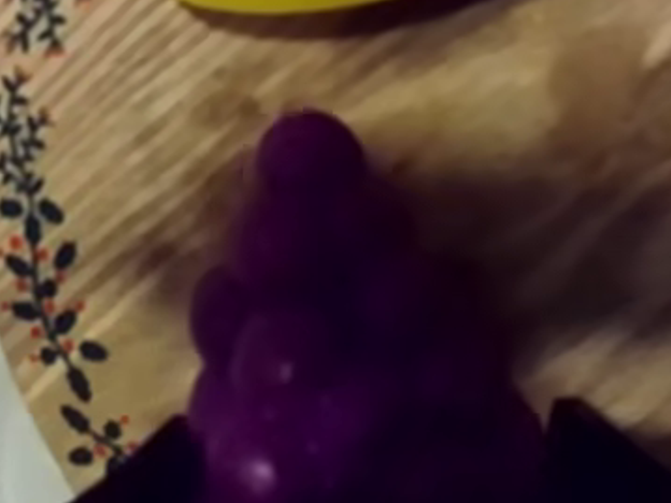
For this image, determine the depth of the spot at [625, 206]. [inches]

I'd say 5 inches.

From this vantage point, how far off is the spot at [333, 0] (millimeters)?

The camera is 123 millimeters from the spot at [333, 0].

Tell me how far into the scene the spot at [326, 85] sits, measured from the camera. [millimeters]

Looks like 149 millimeters.

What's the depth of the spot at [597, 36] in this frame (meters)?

Estimated at 0.13 meters.

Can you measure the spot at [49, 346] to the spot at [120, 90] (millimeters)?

My estimate is 67 millimeters.

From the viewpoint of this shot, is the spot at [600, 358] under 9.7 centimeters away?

No.

